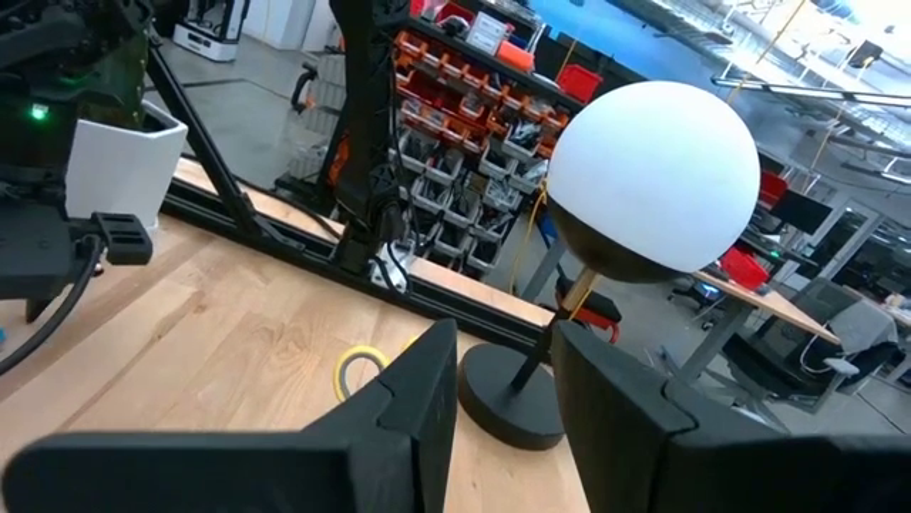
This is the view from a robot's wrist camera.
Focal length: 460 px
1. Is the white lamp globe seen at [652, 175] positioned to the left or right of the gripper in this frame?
For the white lamp globe seen at [652, 175], it's right.
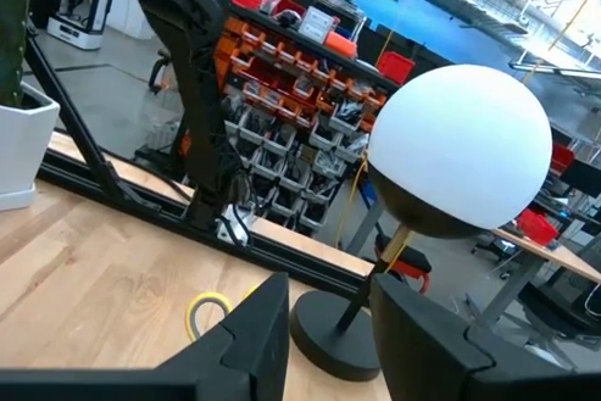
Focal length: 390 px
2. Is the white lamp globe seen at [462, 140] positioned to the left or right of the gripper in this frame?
For the white lamp globe seen at [462, 140], it's right.
